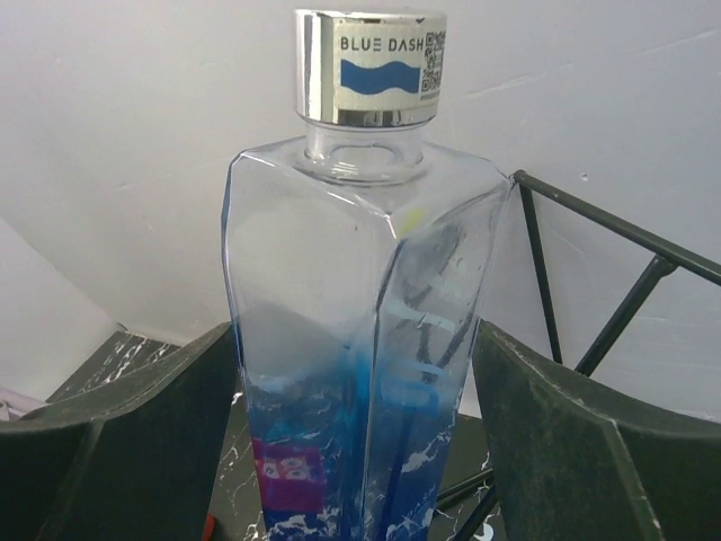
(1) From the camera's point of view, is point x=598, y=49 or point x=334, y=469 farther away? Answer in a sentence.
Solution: From the camera's viewpoint, the farther of point x=334, y=469 and point x=598, y=49 is point x=598, y=49.
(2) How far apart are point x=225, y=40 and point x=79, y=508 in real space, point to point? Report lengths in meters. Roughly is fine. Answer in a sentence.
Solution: The distance from point x=225, y=40 to point x=79, y=508 is 0.23 metres.
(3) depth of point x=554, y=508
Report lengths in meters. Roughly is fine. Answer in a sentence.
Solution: In camera coordinates, point x=554, y=508 has a depth of 0.08 metres.
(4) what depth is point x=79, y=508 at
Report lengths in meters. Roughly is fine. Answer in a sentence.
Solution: Point x=79, y=508 is at a depth of 0.06 metres.
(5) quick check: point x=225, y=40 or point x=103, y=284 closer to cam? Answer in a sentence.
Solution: Between point x=225, y=40 and point x=103, y=284, the one closer to the camera is point x=225, y=40.
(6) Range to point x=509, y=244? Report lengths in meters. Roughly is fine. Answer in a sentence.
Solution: Relative to the camera, point x=509, y=244 sits at a depth of 0.23 metres.
